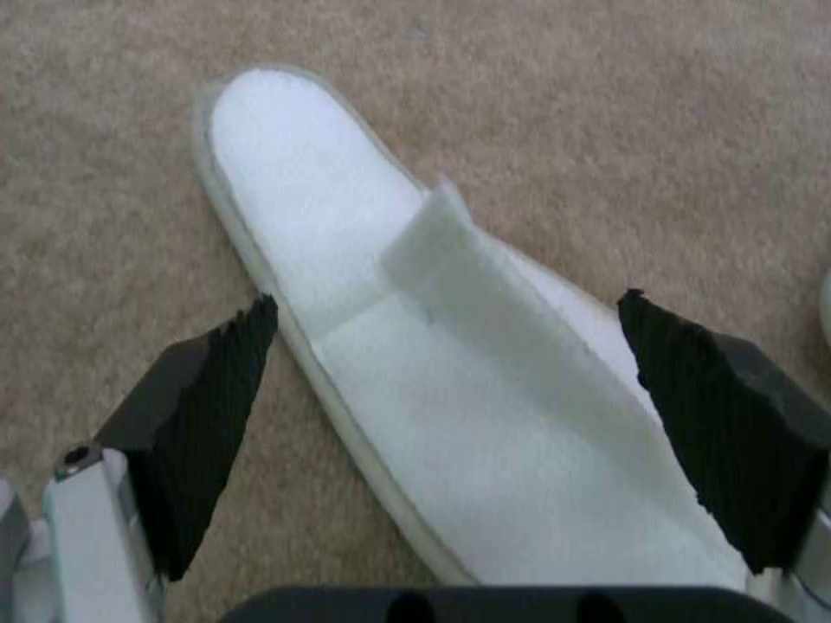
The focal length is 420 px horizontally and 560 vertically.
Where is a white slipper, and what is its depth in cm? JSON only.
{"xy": [474, 382], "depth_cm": 17.2}
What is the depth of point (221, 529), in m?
0.15
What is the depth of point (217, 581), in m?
0.14
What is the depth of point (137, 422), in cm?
7.4
